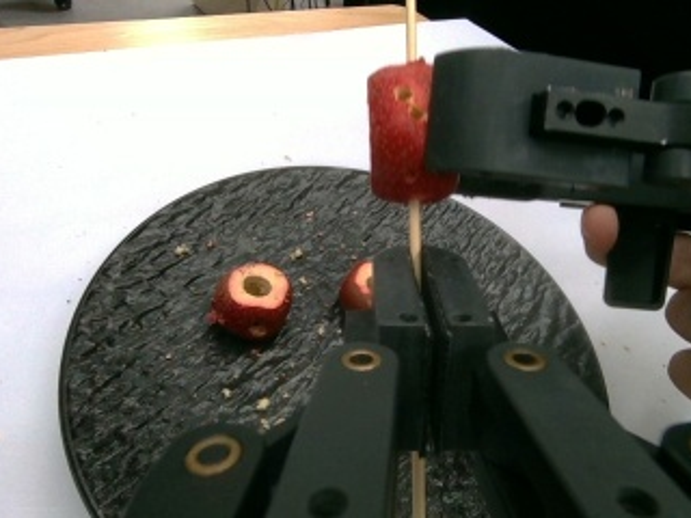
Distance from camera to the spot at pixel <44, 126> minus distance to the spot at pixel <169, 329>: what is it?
91 mm.
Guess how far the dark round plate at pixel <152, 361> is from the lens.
171 mm.
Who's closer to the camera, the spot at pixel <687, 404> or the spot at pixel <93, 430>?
The spot at pixel <93, 430>.
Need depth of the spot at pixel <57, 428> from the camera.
165 mm.
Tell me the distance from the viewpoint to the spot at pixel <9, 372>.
176 mm.
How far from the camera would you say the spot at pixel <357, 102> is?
360 mm.
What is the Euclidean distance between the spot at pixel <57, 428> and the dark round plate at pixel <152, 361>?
38 mm.
